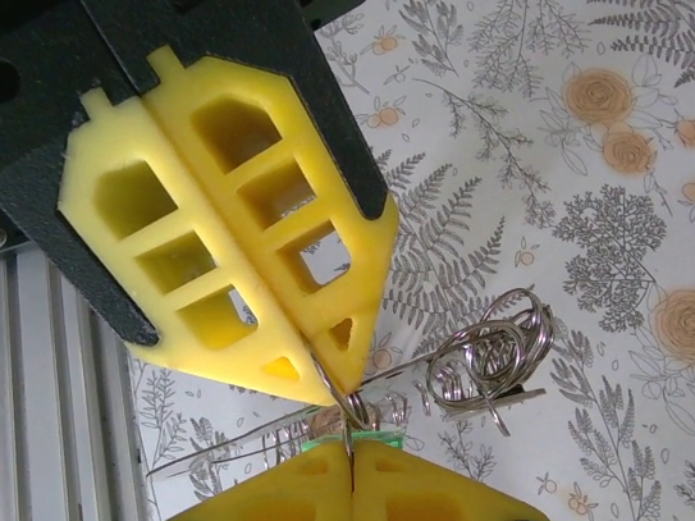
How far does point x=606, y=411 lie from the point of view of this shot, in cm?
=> ~25.2 cm
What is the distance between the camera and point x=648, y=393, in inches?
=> ~9.9 in
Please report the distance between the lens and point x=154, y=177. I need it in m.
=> ~0.082 m
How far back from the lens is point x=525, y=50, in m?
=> ~0.328 m
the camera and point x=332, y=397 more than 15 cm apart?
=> no
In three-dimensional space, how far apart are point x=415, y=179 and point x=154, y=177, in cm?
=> ~24.0 cm
